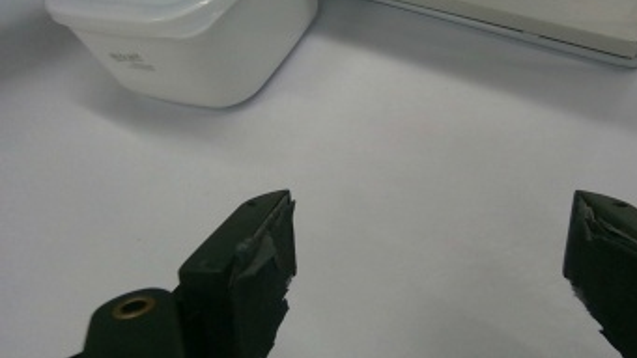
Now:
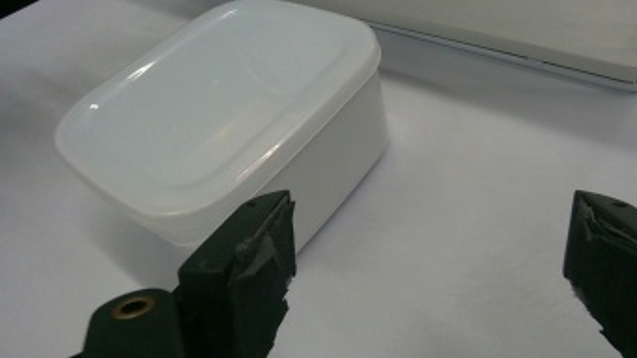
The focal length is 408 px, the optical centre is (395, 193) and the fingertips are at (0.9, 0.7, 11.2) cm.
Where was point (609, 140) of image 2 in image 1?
[605, 118]
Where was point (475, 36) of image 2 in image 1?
[469, 8]
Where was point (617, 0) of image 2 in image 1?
out of view
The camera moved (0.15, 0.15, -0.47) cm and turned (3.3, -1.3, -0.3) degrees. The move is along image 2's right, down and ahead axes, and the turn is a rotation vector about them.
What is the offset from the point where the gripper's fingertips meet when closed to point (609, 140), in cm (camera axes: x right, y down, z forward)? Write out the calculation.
In image 1: (605, 118)
Lens distortion: small
Corrected for the turn = (605, 118) rotated by (-3.3, 1.3, 0.3) degrees = (615, 142)
Parallax in x = 615 − 609 = 6 px, too small to triangulate
Depth by eye ≈ 20.6 cm
Right of the camera = (x − centre x) × depth / focal length = (609 − 395) × 20.6 / 408 = 10.8 cm
Down from the camera = (y − centre y) × depth / focal length = (140 − 193) × 20.6 / 408 = -2.7 cm
From the fingertips = (right, down, depth) − fingertips = (10.8, -2.7, 20.6) − (0.9, 0.7, 11.2) = (9.9, -3.4, 9.4) cm
If I closed now, would that point be between the fingertips? no
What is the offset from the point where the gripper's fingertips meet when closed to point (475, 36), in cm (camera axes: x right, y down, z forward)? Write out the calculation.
In image 1: (469, 8)
Lens distortion: small
Corrected for the turn = (469, 8) rotated by (-3.3, 1.3, 0.3) degrees = (478, 35)
Parallax in x = 478 − 475 = 3 px, too small to triangulate
Depth by eye ≈ 25.2 cm
Right of the camera = (x − centre x) × depth / focal length = (475 − 395) × 25.2 / 408 = 4.9 cm
Down from the camera = (y − centre y) × depth / focal length = (36 − 193) × 25.2 / 408 = -9.7 cm
From the fingertips = (right, down, depth) − fingertips = (4.9, -9.7, 25.2) − (0.9, 0.7, 11.2) = (4.0, -10.4, 14.0) cm
If I closed now, would that point be between the fingertips? no
